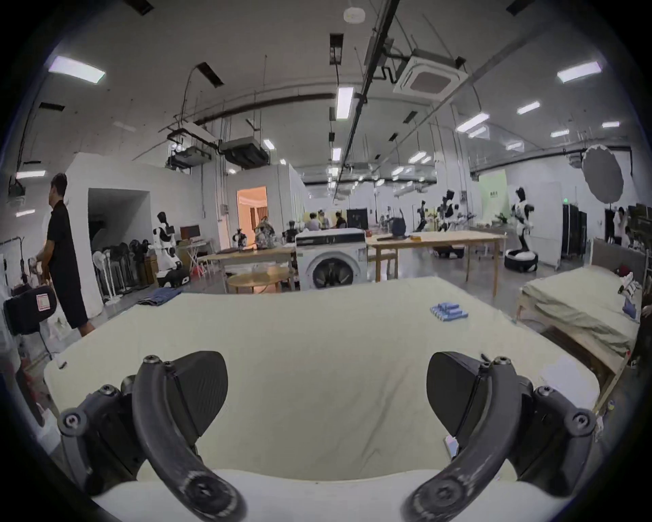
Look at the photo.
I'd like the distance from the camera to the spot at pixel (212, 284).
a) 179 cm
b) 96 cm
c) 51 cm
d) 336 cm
d
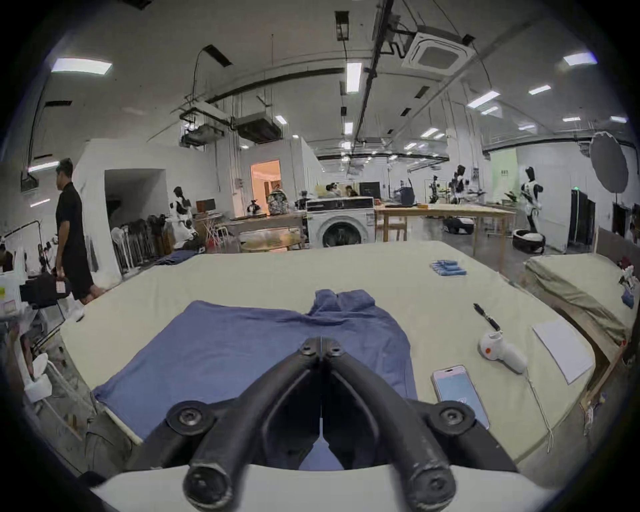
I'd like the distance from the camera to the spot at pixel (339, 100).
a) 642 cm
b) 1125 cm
a
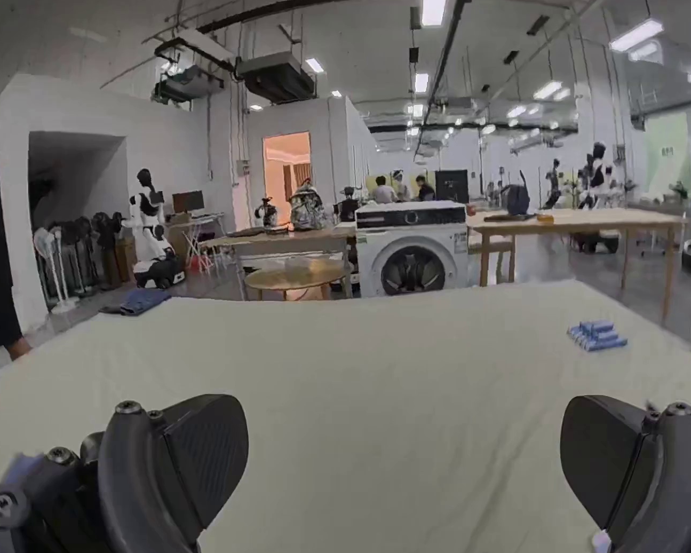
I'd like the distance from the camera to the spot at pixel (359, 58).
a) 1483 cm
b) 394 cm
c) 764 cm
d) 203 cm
c
